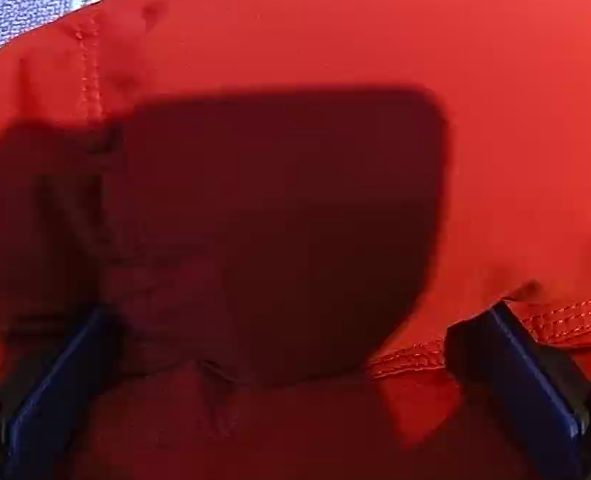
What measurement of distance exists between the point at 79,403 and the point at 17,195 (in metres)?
0.05

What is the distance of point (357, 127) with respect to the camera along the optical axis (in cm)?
8.4

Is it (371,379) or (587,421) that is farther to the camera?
(371,379)

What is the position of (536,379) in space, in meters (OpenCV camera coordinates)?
(0.049, 0.031, 0.080)

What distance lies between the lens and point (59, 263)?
98mm

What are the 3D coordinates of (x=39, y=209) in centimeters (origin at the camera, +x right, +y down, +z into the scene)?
(-6.1, -0.5, 9.3)

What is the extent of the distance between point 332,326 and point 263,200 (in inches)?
1.32

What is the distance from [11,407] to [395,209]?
0.09 metres

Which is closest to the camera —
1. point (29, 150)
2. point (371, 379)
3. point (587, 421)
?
point (587, 421)

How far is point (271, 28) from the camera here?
3.28 inches

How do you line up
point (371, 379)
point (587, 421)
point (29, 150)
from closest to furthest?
point (587, 421), point (29, 150), point (371, 379)

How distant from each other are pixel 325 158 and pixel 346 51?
0.072ft

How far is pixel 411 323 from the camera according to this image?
4.01 inches

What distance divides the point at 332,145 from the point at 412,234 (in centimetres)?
2.5

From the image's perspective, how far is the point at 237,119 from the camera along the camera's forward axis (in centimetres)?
8.5

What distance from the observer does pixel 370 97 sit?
0.08 metres

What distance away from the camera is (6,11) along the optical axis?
167 millimetres

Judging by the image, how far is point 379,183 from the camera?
8.6 cm

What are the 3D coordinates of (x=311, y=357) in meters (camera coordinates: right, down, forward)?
(0.004, 0.029, 0.106)

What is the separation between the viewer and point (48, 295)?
3.93 inches

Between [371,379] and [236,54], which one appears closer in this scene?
[236,54]

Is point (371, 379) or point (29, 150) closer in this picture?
point (29, 150)
